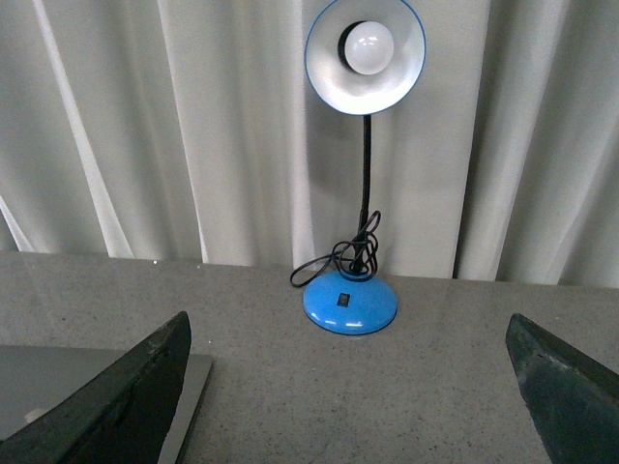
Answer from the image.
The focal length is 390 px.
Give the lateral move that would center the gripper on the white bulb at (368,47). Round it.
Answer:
Right 5 centimeters
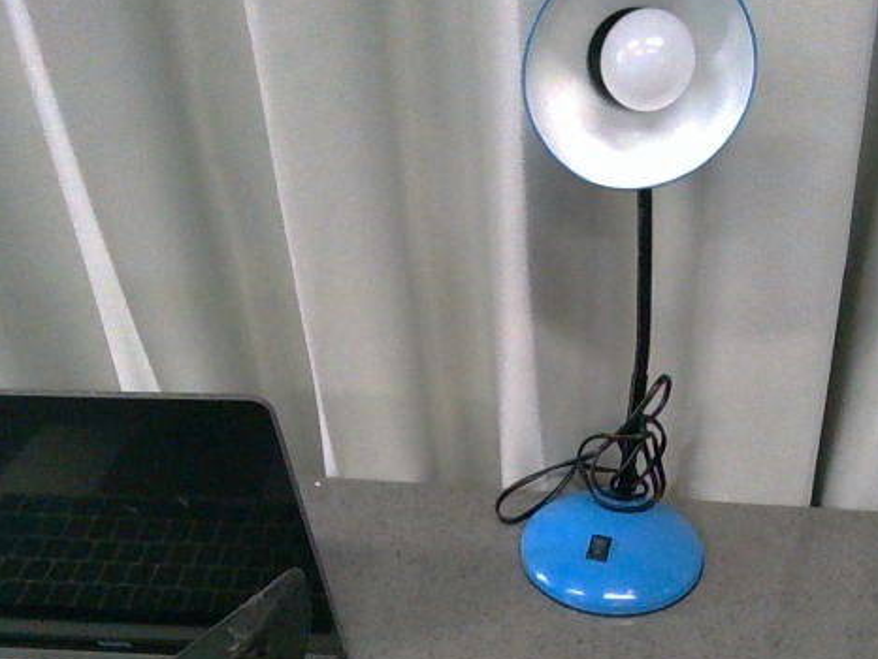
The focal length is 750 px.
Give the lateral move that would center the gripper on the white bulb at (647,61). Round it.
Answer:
Right 4 centimeters
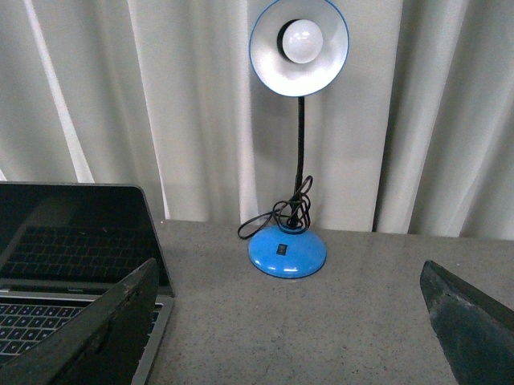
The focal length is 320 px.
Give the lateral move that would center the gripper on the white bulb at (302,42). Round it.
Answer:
Right 4 centimeters
